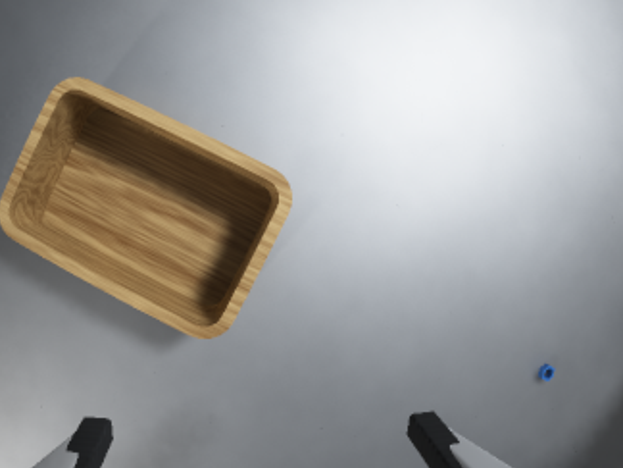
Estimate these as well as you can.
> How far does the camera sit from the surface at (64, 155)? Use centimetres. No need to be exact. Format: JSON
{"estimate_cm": 22}
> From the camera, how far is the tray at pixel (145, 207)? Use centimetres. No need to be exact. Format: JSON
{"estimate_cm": 23}
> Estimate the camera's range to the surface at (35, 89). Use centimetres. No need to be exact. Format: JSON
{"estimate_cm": 22}
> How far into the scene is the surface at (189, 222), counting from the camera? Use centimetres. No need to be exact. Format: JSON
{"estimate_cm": 24}
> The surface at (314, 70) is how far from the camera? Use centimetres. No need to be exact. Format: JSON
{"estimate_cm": 24}
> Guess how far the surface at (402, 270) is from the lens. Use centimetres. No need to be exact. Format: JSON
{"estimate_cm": 26}
